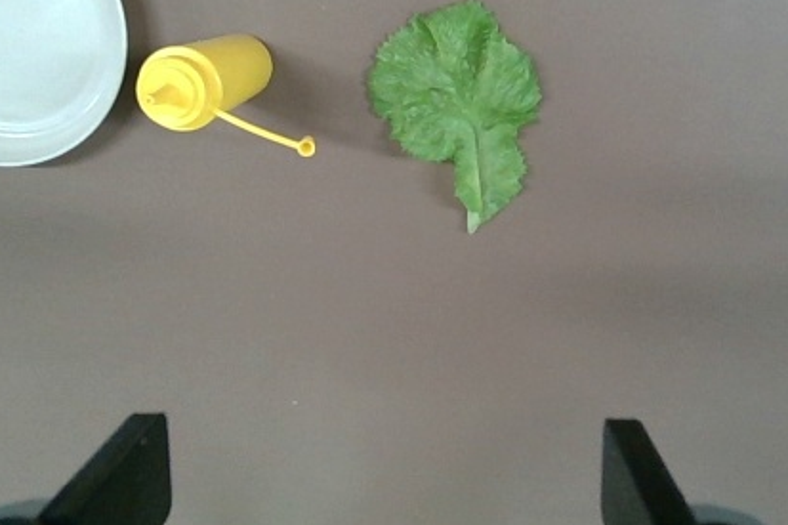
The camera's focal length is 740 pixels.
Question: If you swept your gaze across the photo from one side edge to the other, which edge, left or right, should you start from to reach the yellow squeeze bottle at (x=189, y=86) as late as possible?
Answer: Right

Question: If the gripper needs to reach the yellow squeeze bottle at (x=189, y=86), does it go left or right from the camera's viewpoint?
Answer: Left

